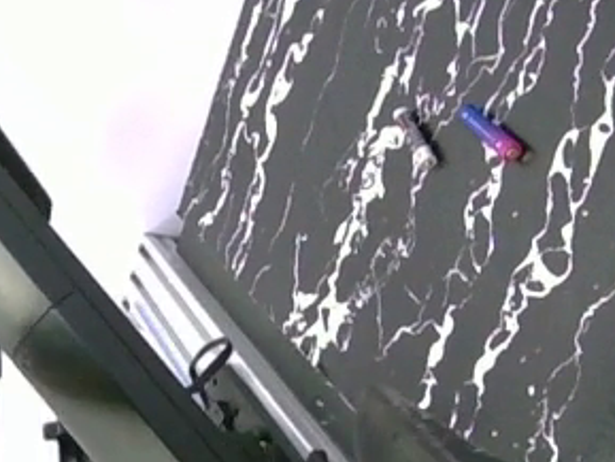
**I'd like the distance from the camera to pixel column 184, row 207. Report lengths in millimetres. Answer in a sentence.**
Along the camera's viewing axis, pixel column 184, row 207 is 730 millimetres out.

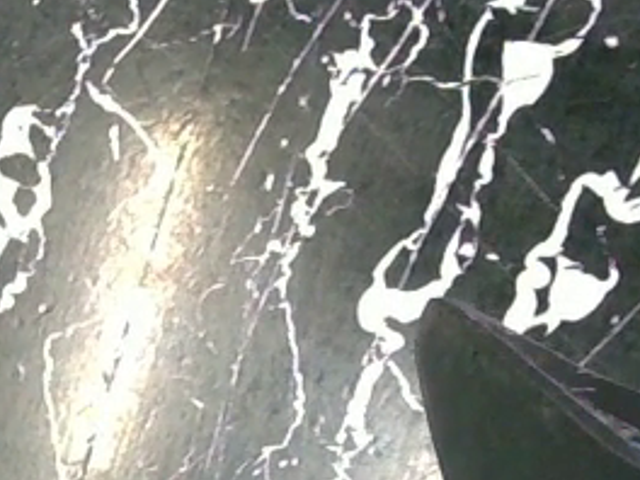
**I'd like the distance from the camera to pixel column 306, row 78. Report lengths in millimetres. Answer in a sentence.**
Along the camera's viewing axis, pixel column 306, row 78 is 284 millimetres out.

